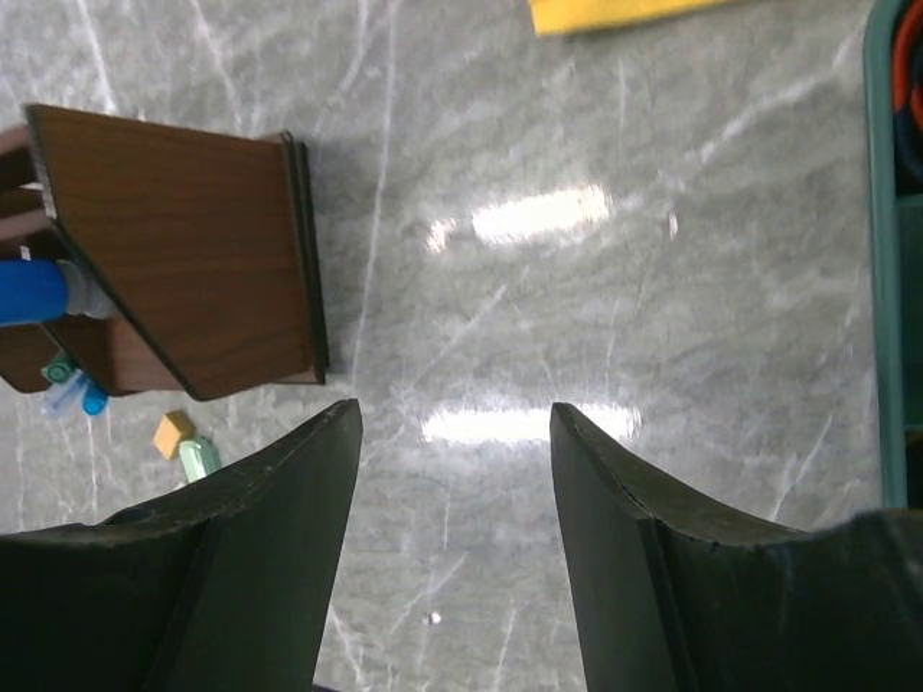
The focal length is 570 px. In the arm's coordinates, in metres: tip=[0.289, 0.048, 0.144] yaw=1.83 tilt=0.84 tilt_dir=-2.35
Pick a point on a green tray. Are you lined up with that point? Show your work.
Green tray: pixel (896, 212)
Going straight down, the gripper lands at: (606, 337)
Offset right in the image ≈ 0.096 m
Offset up in the image ≈ 0.052 m
Image right, in the arm's axes = (cos(yaw), sin(yaw)) = (cos(1.83), sin(1.83)) = (-0.256, 0.967)
Image up, in the arm's axes = (-sin(yaw), cos(yaw)) = (-0.967, -0.256)
Move = offset right × image right + offset up × image up = 0.096 × (-0.256, 0.967) + 0.052 × (-0.967, -0.256) = (-0.075, 0.080) m
Goal = tip + move = (0.289, 0.048) + (-0.075, 0.080) = (0.214, 0.128) m
Distance to move = √((-0.075)² + 0.080²) = 0.110 m
Lined up (within 0.02 m)? 0.110 ≥ 0.02, so no
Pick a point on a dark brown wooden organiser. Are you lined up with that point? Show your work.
Dark brown wooden organiser: pixel (191, 224)
Going straight down, the gripper lands at: (606, 337)
Offset right in the image ≈ -0.177 m
Offset up in the image ≈ 0.053 m
Image right, in the arm's axes = (cos(yaw), sin(yaw)) = (cos(1.83), sin(1.83)) = (-0.256, 0.967)
Image up, in the arm's axes = (-sin(yaw), cos(yaw)) = (-0.967, -0.256)
Move = offset right × image right + offset up × image up = -0.177 × (-0.256, 0.967) + 0.053 × (-0.967, -0.256) = (-0.006, -0.185) m
Goal = tip + move = (0.289, 0.048) + (-0.006, -0.185) = (0.283, -0.137) m
Distance to move = √((-0.006)² + (-0.185)²) = 0.185 m
Lined up (within 0.02 m)? 0.185 ≥ 0.02, so no
